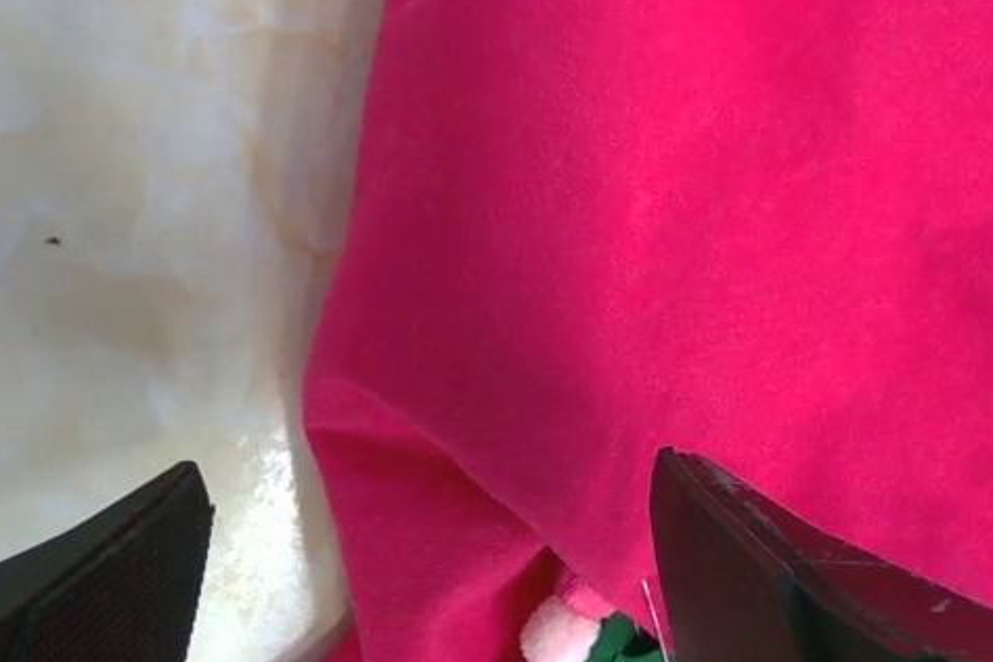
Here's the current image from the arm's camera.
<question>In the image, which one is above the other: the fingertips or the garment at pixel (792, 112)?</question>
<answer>The garment at pixel (792, 112) appears above the fingertips in the image.</answer>
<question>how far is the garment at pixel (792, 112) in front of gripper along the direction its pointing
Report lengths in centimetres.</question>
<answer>Around 5.5 centimetres to go.</answer>
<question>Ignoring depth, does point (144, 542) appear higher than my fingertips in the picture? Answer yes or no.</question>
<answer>No.</answer>
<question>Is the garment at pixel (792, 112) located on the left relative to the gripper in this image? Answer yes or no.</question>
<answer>no</answer>
